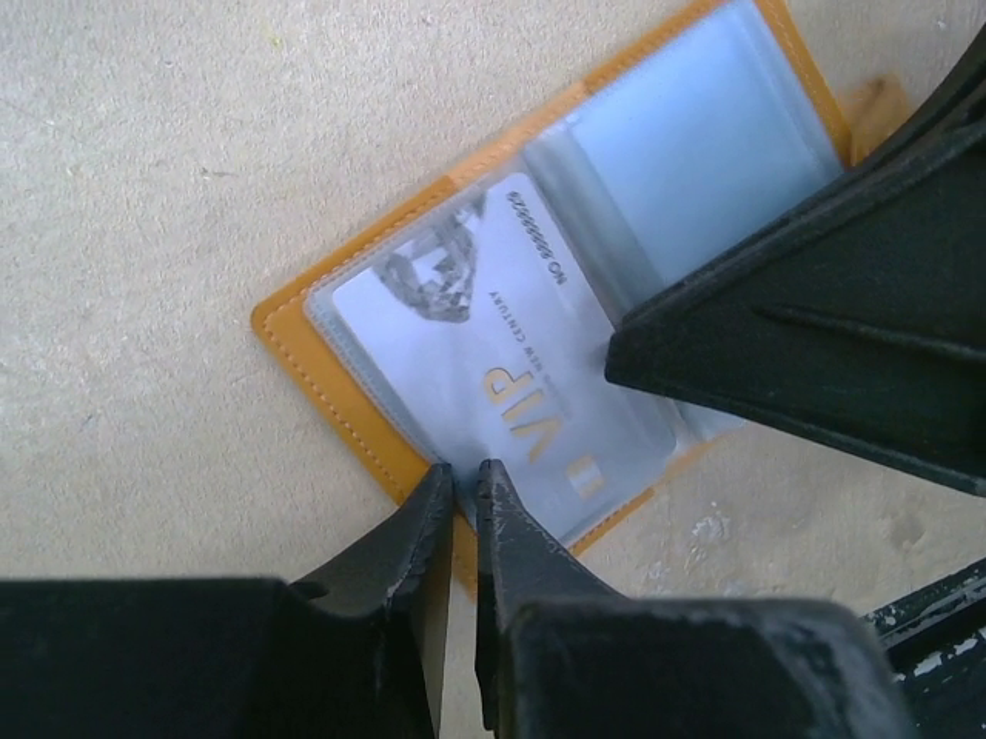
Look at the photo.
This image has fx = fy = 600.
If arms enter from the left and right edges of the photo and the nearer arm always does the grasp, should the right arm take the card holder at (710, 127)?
yes
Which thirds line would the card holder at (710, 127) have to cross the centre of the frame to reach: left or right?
left
